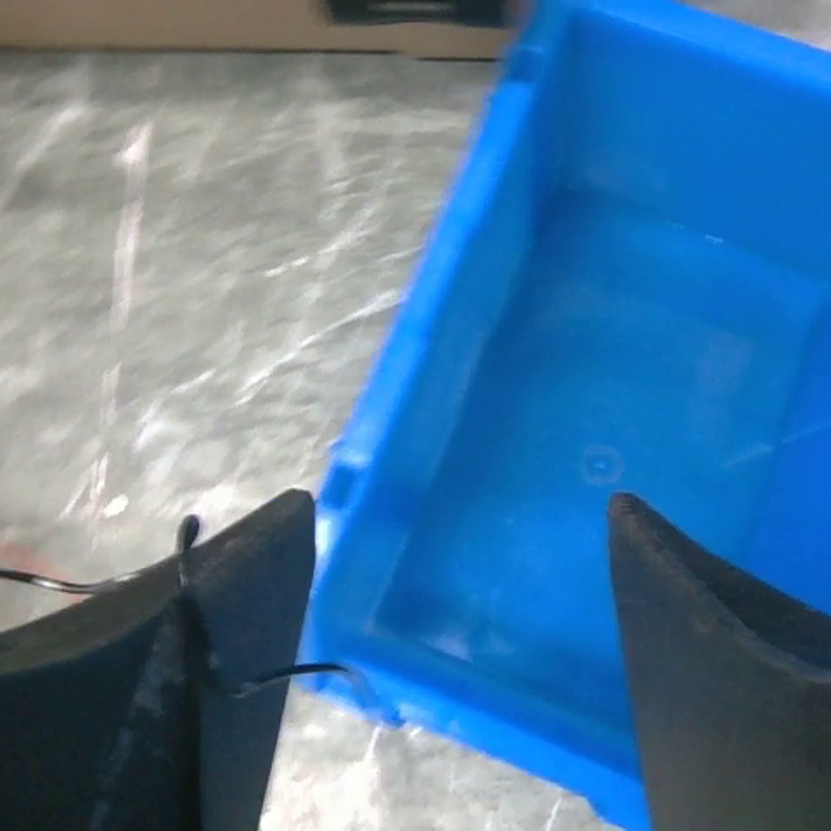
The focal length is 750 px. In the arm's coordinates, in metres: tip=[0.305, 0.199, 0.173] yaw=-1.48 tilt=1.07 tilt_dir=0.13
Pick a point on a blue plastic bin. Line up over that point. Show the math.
Blue plastic bin: at (805, 303)
Going straight down, the gripper lands at: (503, 535)
Error right in the picture ≈ 0.128 m
Error up in the picture ≈ 0.096 m
Picture right, in the arm's axes = (cos(yaw), sin(yaw)) = (cos(-1.48), sin(-1.48)) = (0.091, -0.996)
Picture up, in the arm's axes = (-sin(yaw), cos(yaw)) = (0.996, 0.091)
Move = error right · picture right + error up · picture up = 0.128 · (0.091, -0.996) + 0.096 · (0.996, 0.091) = (0.107, -0.119) m
Goal = tip + move = (0.305, 0.199) + (0.107, -0.119) = (0.412, 0.080) m
Distance to move = √(0.107² + (-0.119)²) = 0.160 m
Lined up already (within 0.02 m)? 0.160 ≥ 0.02, so no
